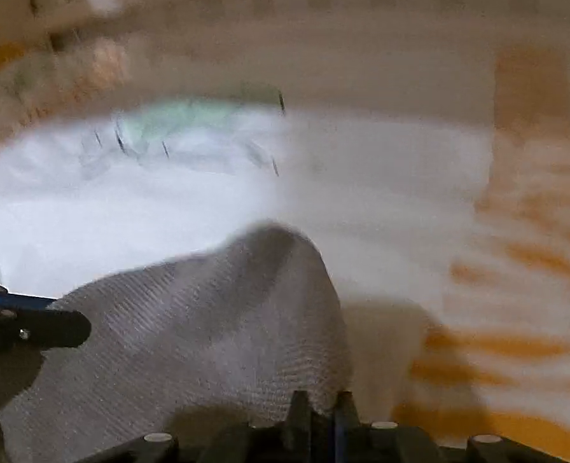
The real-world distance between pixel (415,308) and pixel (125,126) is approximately 52.9 centimetres.
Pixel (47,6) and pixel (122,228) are 112.5 centimetres apart.
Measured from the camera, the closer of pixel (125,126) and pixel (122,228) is pixel (122,228).
